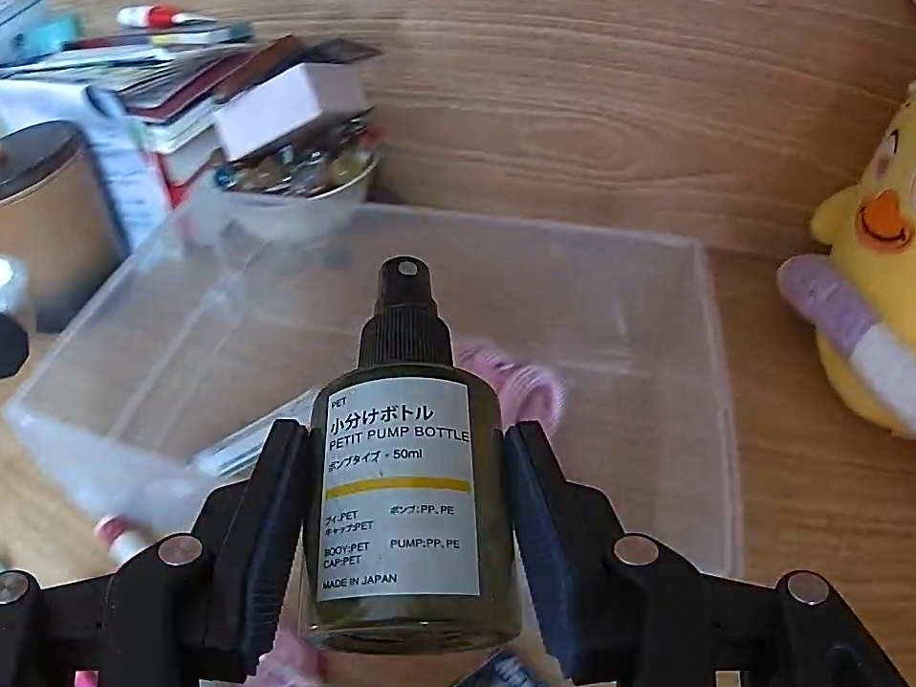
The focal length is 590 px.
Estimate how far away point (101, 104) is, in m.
0.299
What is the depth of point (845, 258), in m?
0.220
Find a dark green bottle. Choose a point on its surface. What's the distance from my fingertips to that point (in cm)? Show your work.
Where the fingertips would meet: pixel (406, 457), depth ≈ 12.9 cm
Dark green bottle: pixel (404, 533), depth ≈ 9.2 cm
Ahead = object depth - fingertip depth = 9.2 - 12.9 = -3.7 cm
Right of the fingertips ≈ -0.1 cm
Down from the fingertips ≈ 0.3 cm
Straight-line distance = √(ahead² + right² + down²) = √((-3.7)² + (-0.1)² + 0.3²) = 3.7 cm
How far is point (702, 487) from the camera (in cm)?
16.9
